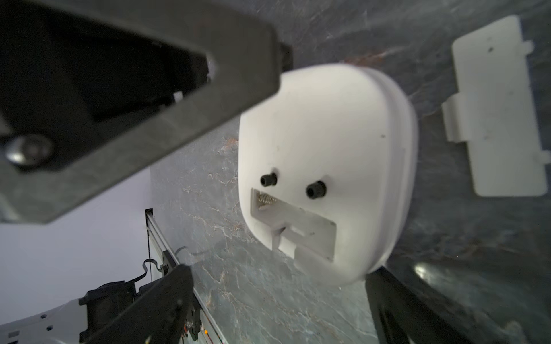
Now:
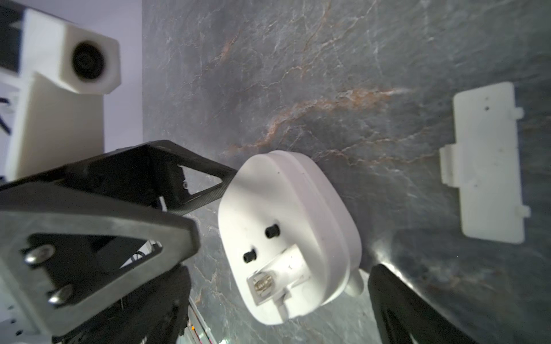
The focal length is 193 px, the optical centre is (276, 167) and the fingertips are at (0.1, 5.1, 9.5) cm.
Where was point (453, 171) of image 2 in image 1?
[458, 125]
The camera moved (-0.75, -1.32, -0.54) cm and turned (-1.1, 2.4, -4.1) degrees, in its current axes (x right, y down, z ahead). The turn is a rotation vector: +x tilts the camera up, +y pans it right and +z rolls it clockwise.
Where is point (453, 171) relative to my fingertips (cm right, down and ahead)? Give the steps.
Match in image 1: (458, 125)
Lens distortion: small, but non-square pixels can throw off triangulation
Depth by eye: about 8.5 cm
Right of the camera = (x - centre x) * depth / focal length = (453 - 276) * 8.5 / 193 = 7.8 cm
Down from the camera = (y - centre y) * depth / focal length = (171 - 167) * 8.5 / 193 = 0.2 cm
From the fingertips = (right, down, depth) - fingertips = (7.8, 0.2, 8.5) - (0.1, 5.1, 9.5) = (7.7, -4.9, -1.0) cm
If I closed now, would that point be between the fingertips? no
